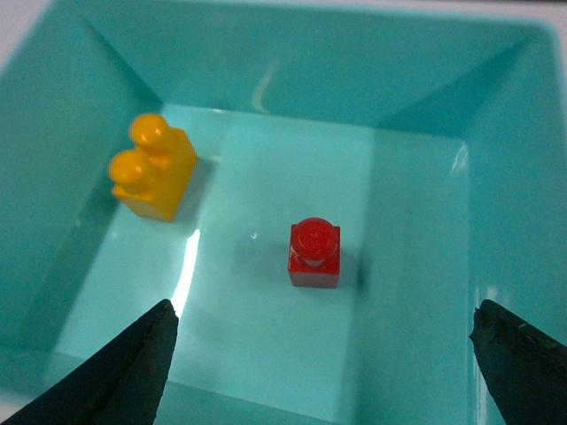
Find the depth of the spot at <431, 312>.
Answer:
The estimated depth of the spot at <431, 312> from the camera is 23.9 cm.
Find the depth of the spot at <453, 93>.
Answer:
The estimated depth of the spot at <453, 93> from the camera is 24.6 cm.
Find the depth of the spot at <419, 337>.
Answer:
The estimated depth of the spot at <419, 337> from the camera is 23.3 cm.
